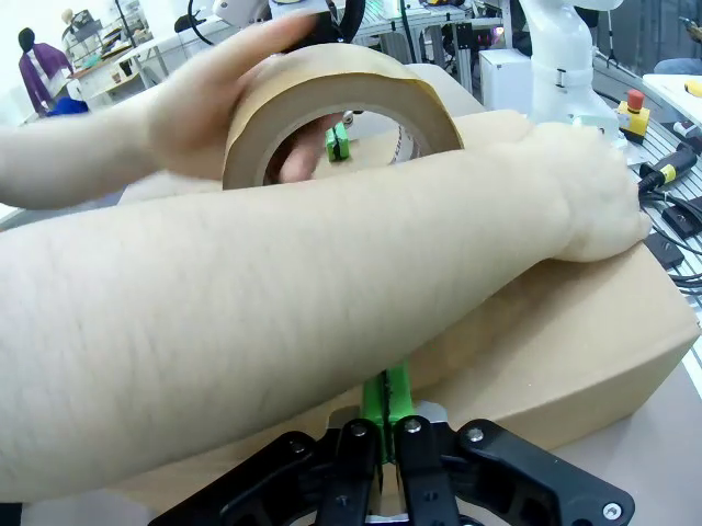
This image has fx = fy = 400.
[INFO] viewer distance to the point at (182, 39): 269 centimeters
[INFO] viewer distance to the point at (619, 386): 16 centimeters
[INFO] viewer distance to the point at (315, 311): 10 centimeters
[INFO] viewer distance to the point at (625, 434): 21 centimeters
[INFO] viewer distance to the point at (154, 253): 9 centimeters
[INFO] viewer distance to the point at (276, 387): 10 centimeters
